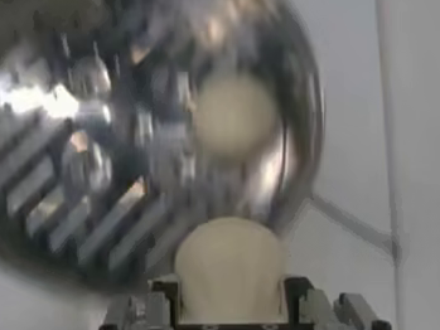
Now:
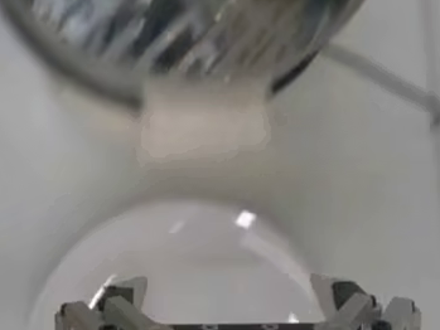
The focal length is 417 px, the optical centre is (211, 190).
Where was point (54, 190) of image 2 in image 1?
[18, 307]
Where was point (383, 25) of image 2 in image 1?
[355, 131]
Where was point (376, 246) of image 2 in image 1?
out of view
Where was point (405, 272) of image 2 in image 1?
out of view
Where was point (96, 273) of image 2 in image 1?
out of view
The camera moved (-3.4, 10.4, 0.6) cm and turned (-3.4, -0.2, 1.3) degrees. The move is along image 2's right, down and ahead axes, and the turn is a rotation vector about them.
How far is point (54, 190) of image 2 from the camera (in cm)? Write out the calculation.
Match in image 1: (18, 307)
Lens distortion: small
With the camera's turn undone = (18, 307) rotated by (3.4, 0.2, -1.3) degrees = (25, 285)
Shift in y = 285 - 190 = 95 px
Pixels from centre = 285 - 190 = 95 px
Depth = (focal length * move down - pixels from centre * move ahead) / shift = (417 * 10.4 - 95 * 0.6) / 95 = (4336.8 - 57) / 95 = 4279.8 / 95 = 45.1 cm
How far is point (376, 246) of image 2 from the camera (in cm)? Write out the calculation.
Match in image 1: out of view, so can't triangulate
Depth: about 50.2 cm
